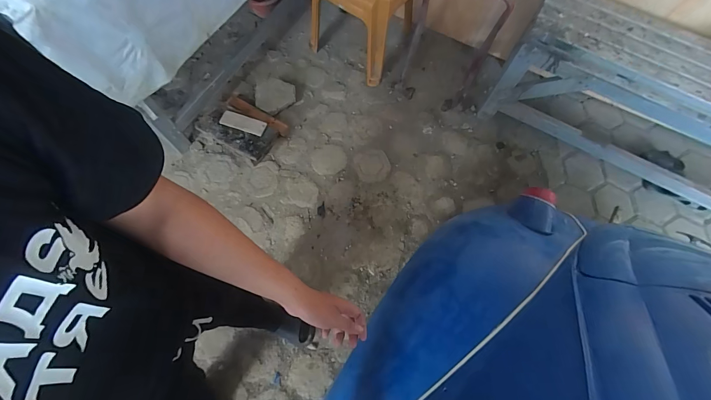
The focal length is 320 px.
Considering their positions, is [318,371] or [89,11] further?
[318,371]

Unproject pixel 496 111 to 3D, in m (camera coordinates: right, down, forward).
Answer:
(0.682, -0.428, 1.529)

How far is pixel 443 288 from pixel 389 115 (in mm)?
1135

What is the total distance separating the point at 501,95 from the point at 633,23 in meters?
0.476

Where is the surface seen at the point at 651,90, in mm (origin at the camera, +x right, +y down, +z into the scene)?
(1013, -373, 1087)

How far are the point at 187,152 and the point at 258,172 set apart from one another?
357mm

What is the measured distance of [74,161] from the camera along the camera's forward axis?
0.242 m

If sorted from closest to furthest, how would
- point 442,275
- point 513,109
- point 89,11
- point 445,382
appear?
point 445,382 < point 442,275 < point 89,11 < point 513,109

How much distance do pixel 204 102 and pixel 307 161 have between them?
59.3 centimetres

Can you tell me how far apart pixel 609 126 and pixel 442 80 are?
2.784 feet

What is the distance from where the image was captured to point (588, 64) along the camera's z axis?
1.129 metres

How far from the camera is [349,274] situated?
1.394 meters

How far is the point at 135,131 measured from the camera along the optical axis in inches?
13.14

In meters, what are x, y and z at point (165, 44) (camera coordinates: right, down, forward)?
(-0.706, -0.576, 1.179)

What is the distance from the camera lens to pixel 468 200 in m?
1.527

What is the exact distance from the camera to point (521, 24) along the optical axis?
4.815ft

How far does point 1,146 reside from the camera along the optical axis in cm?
20.0

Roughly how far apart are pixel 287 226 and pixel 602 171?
4.860ft

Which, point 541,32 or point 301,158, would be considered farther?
point 301,158

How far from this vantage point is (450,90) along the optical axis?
5.408 feet

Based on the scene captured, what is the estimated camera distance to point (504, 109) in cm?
149.9

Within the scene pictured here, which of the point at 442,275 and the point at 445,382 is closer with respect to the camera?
the point at 445,382

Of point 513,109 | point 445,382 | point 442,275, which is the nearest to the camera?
point 445,382
